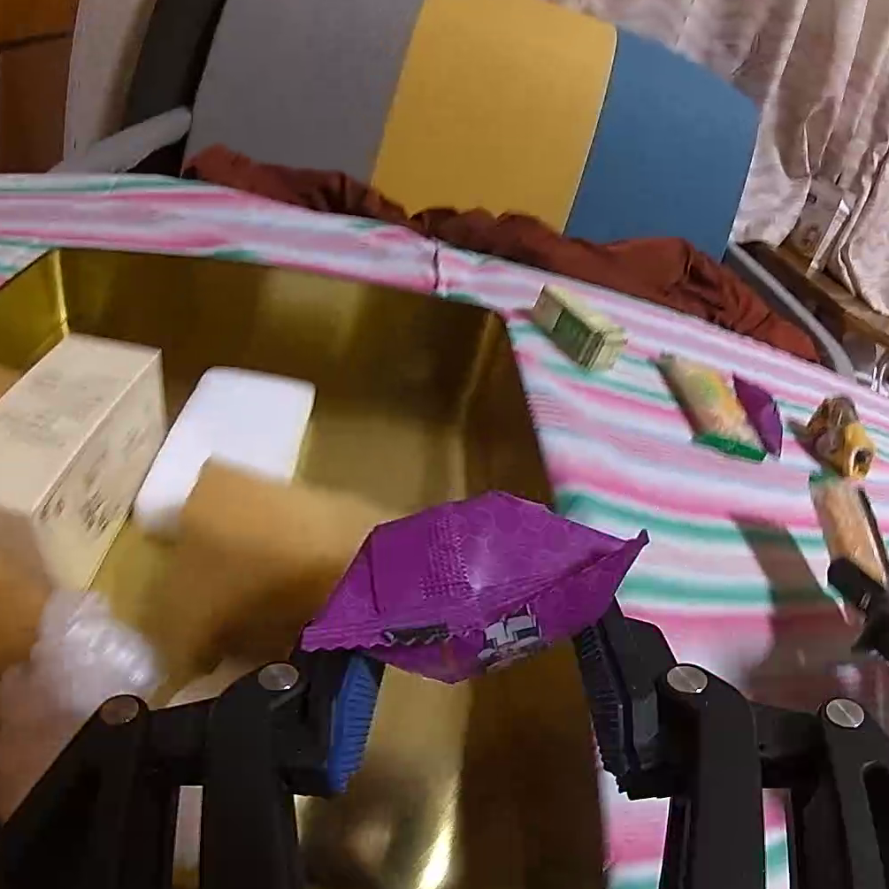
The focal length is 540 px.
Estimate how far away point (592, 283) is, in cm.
54.9
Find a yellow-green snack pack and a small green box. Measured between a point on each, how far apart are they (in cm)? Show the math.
Yellow-green snack pack: pixel (714, 407), depth ≈ 36.9 cm
Small green box: pixel (578, 341), depth ≈ 37.7 cm
Offset in the image plane ≈ 11.0 cm
Depth offset = 37.7 - 36.9 = 0.8 cm
Straight-line distance = √(offset in the image plane² + depth offset²) = √(11.0² + 0.8²) = 11.0 cm
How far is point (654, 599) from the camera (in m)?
0.229
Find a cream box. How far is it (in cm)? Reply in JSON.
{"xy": [59, 432], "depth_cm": 14.0}
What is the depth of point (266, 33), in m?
0.740
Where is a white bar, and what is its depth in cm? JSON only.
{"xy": [227, 423], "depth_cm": 21.6}
